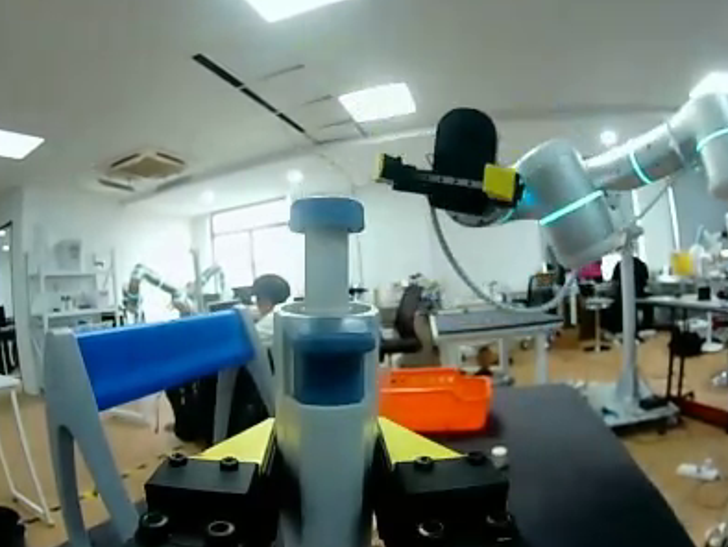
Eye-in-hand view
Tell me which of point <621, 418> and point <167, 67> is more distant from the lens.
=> point <167, 67>
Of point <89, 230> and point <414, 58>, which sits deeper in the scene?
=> point <89, 230>
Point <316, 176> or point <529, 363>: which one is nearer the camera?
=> point <529, 363>
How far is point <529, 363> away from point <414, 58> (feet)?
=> 10.4
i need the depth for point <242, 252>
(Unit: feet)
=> 20.2
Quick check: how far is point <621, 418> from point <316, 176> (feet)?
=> 15.1
